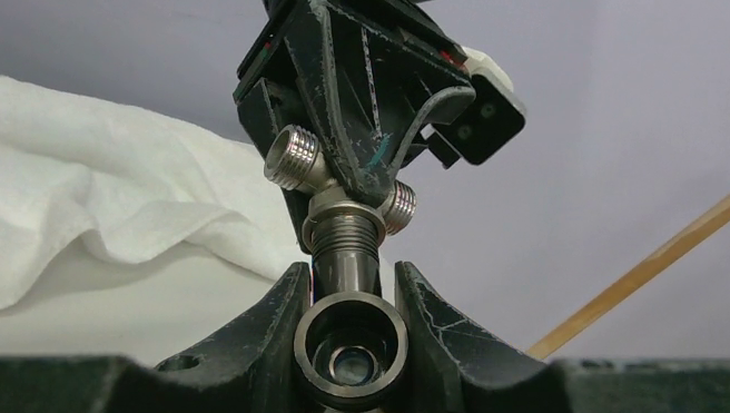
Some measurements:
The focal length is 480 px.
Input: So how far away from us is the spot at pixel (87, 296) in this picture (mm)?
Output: 416 millimeters
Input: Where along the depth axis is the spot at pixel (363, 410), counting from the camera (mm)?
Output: 106 millimeters
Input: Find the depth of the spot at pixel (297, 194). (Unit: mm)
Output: 163 millimeters
